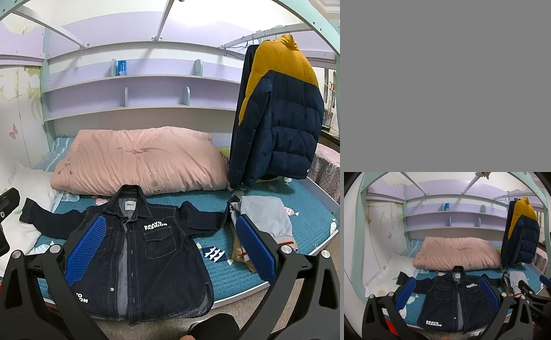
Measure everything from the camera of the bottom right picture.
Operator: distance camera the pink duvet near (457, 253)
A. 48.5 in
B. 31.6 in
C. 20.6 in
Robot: B.
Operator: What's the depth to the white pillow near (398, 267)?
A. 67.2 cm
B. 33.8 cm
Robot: A.
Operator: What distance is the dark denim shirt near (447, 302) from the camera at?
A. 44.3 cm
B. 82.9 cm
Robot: A.
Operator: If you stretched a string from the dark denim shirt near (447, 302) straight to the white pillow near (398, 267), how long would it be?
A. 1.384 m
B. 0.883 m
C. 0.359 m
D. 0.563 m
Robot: D.
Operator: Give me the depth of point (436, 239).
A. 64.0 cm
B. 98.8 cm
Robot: B.
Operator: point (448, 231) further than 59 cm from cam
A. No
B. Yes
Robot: B.
